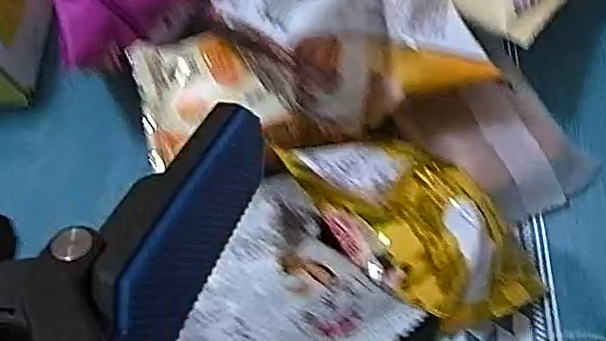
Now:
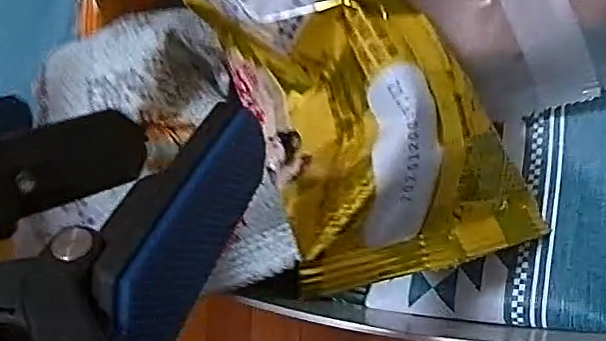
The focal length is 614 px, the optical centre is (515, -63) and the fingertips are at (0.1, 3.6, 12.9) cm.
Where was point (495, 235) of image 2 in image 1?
[524, 294]
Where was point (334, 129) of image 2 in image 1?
[419, 244]
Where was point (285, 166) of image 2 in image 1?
[387, 273]
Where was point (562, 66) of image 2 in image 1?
[539, 186]
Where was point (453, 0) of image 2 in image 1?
[462, 154]
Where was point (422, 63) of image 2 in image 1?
[471, 195]
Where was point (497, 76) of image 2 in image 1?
[499, 197]
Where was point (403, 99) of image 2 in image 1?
[470, 218]
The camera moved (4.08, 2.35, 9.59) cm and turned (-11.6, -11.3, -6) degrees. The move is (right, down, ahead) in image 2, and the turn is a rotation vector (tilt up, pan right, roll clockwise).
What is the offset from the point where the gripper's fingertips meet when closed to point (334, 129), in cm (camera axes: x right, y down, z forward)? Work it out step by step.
In image 1: (419, 244)
Lens distortion: large, but it mostly cancels out here
Without the rotation = (419, 244) rotated by (11.6, 11.3, 6) degrees = (521, 93)
Disparity in x = 521 - 334 = 187 px
Pixels from centre = 521 - 515 = 6 px
Depth = (focal length * move right - pixels from centre * move ahead) / disparity = (614 * 4.08 - 6 * 9.59) / 187 = (2505.12 - 57.54) / 187 = 2447.58 / 187 = 13.1 cm
Right of the camera: about -4.1 cm
Down from the camera: about 4.4 cm
Offset = (right, down, depth) - fingertips = (-4.1, 4.4, 13.1) - (0.1, 3.6, 12.9) = (-4.2, 0.8, 0.2) cm
Is that point where the fingertips would close? maybe
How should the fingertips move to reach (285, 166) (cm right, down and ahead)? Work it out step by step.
In image 1: (387, 273)
Lens distortion: large, but it mostly cancels out here
Without the rotation = (387, 273) rotated by (11.6, 11.3, 6) degrees = (491, 113)
Disparity in x = 491 - 285 = 206 px
Pixels from centre = 491 - 515 = -24 px
Depth = (focal length * move right - pixels from centre * move ahead) / disparity = (614 * 4.08 - (-24) * 9.59) / 206 = (2505.12 - (-230.16)) / 206 = 2735.28 / 206 = 13.3 cm
Right of the camera: about -5.6 cm
Down from the camera: about 5.5 cm
Offset = (right, down, depth) - fingertips = (-5.6, 5.5, 13.3) - (0.1, 3.6, 12.9) = (-5.7, 1.9, 0.4) cm
Is that point where the fingertips would close? no
